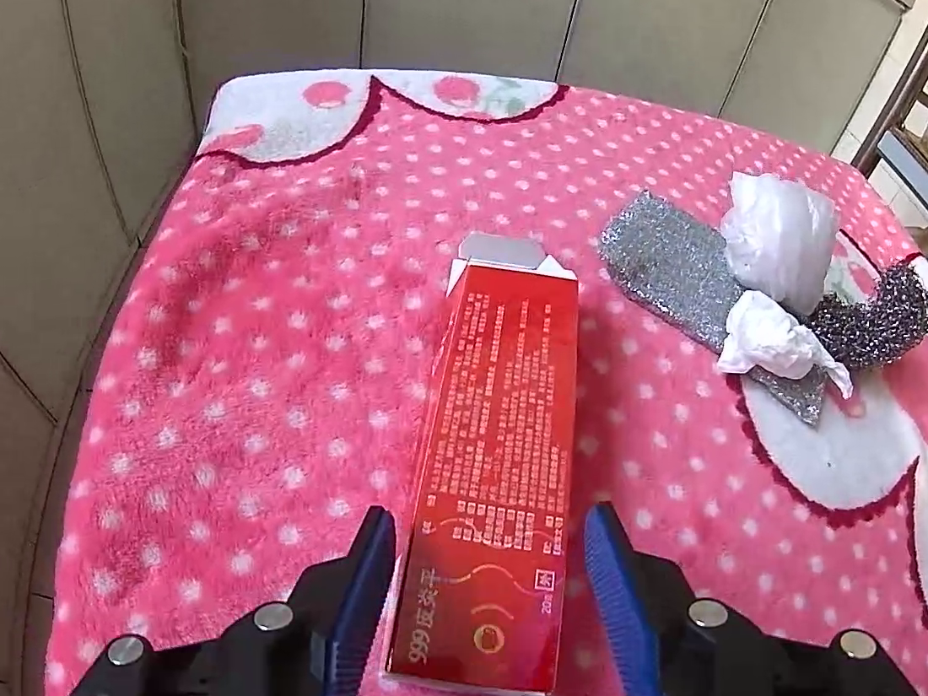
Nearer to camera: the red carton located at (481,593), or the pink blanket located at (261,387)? red carton
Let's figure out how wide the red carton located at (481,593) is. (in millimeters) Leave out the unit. 39
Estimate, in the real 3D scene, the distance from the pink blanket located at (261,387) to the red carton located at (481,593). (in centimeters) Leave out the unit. 10.2
